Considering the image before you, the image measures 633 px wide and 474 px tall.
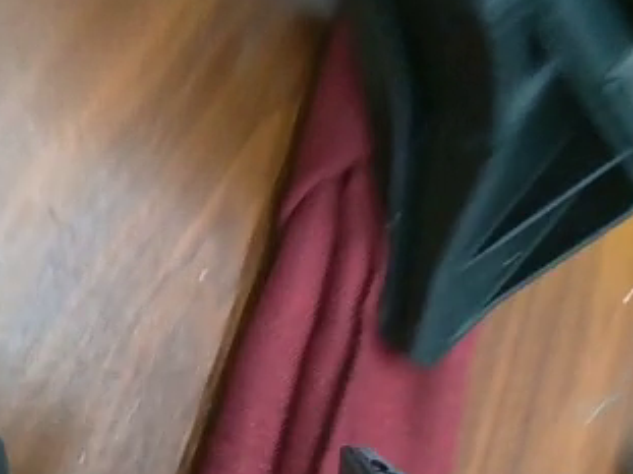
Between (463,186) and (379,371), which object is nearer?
(463,186)

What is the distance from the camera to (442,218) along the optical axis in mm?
209

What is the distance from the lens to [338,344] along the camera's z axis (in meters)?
0.216

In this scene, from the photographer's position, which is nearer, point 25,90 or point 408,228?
point 25,90

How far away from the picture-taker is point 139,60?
0.194 meters

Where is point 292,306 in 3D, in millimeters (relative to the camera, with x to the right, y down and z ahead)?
(-7, 19, 212)

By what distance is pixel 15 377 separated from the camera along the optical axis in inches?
6.42

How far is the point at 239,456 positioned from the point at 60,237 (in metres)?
0.071

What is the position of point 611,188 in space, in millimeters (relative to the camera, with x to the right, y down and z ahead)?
(77, -12, 223)

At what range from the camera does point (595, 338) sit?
36.6 cm

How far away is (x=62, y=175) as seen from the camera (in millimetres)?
176

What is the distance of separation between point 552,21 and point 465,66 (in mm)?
20

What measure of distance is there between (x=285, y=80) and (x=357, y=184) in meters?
0.037

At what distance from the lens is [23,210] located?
16.8 cm

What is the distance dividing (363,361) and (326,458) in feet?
0.097

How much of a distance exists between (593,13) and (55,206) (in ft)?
0.389

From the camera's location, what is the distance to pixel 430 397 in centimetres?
24.4

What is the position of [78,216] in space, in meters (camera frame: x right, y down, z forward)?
(-0.054, -0.005, 0.178)

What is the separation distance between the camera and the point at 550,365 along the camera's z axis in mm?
335

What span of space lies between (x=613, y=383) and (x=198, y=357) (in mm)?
246

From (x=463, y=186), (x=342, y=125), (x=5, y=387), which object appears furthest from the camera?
(x=342, y=125)

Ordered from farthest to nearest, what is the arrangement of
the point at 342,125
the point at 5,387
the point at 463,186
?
the point at 342,125 > the point at 463,186 > the point at 5,387
